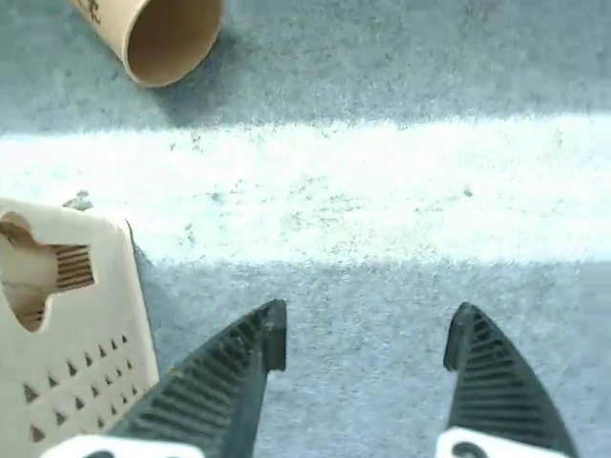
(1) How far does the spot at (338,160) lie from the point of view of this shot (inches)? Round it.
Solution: Approximately 12 inches
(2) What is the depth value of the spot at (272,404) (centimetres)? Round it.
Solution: Approximately 29 centimetres
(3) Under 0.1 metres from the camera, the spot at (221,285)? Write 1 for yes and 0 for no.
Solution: 0
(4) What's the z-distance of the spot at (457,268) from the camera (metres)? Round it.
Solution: Approximately 0.30 metres
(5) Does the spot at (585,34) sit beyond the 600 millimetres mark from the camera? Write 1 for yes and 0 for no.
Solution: 0
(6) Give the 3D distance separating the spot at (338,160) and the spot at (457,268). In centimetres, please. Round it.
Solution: Approximately 11 centimetres
